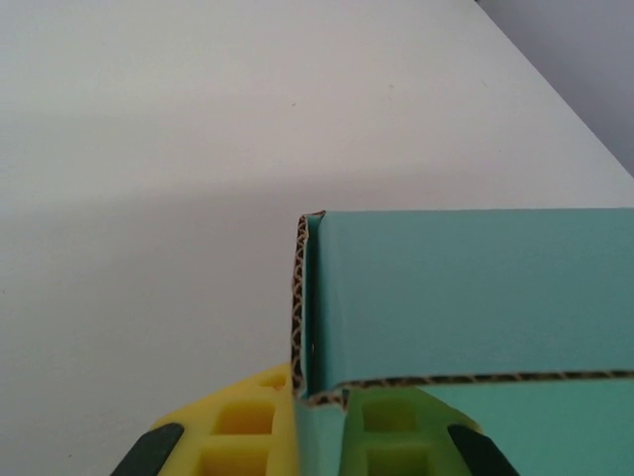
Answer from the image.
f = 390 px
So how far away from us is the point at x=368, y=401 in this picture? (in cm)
7.2
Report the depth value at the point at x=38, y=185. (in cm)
20.1
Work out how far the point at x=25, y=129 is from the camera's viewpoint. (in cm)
21.4
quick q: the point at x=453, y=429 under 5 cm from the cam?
No
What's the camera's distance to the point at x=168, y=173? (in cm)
23.6
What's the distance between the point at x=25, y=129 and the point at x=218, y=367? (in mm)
170
